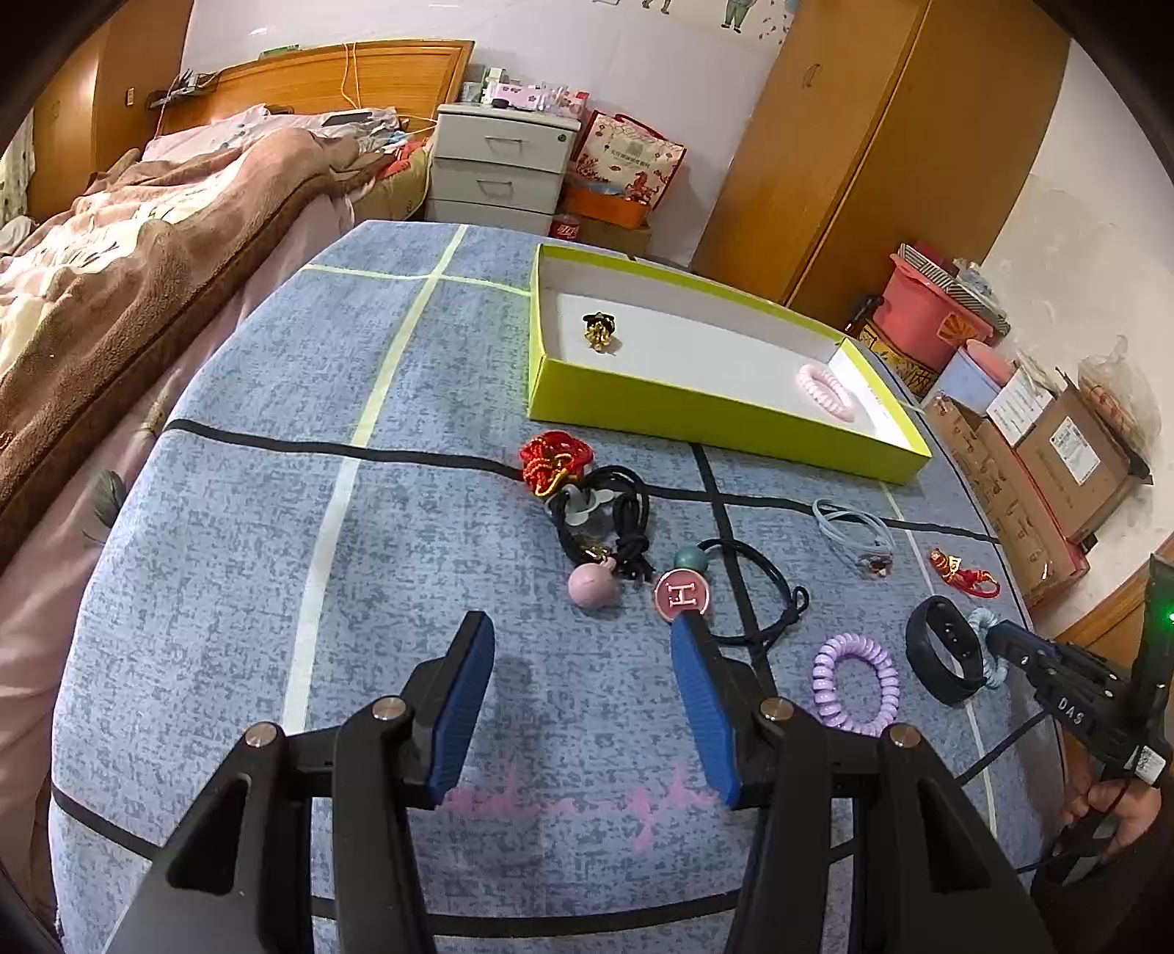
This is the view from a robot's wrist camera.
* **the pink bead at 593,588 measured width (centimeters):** 1.6
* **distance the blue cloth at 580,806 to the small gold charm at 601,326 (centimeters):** 23.2
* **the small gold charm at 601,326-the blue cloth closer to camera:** blue cloth
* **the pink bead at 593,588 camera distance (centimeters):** 14.5
